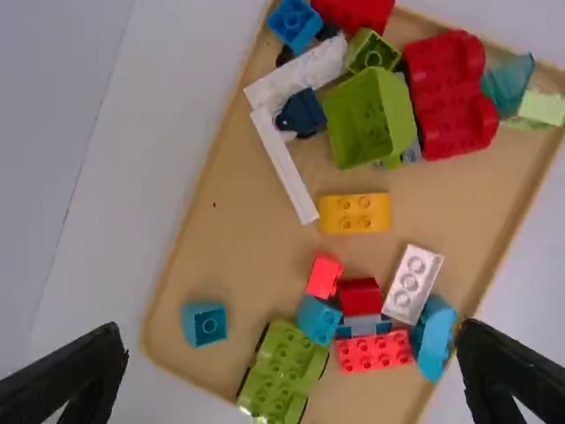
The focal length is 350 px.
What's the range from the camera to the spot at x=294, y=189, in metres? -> Roughly 0.27 m from the viewpoint.
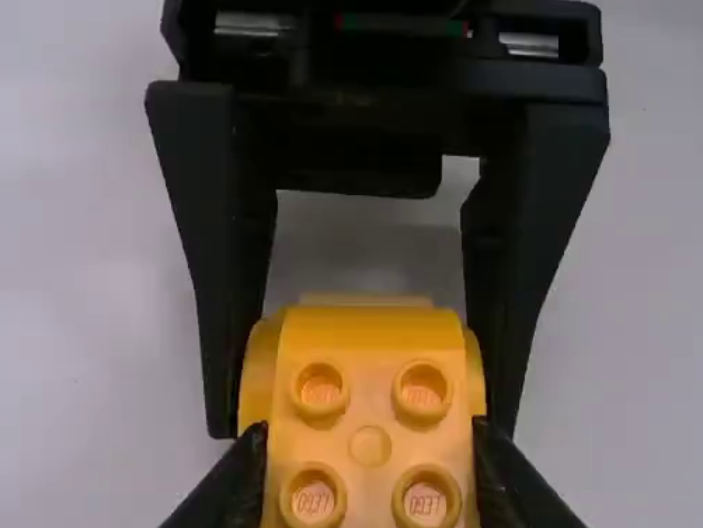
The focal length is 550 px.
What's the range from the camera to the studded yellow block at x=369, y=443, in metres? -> Roughly 0.08 m from the viewpoint.
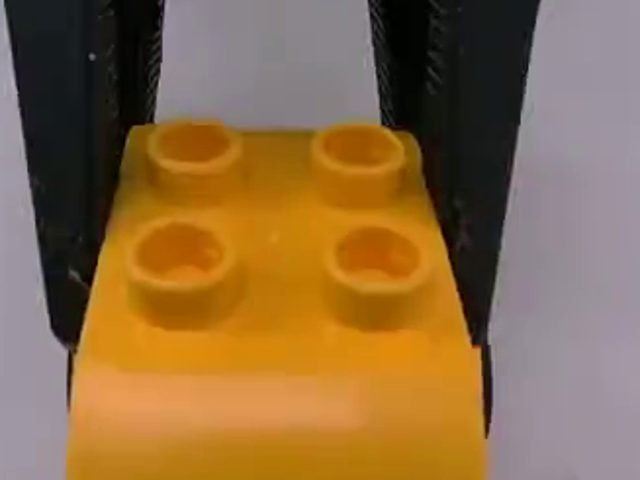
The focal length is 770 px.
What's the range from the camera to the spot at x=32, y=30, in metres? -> Roughly 0.07 m from the viewpoint.
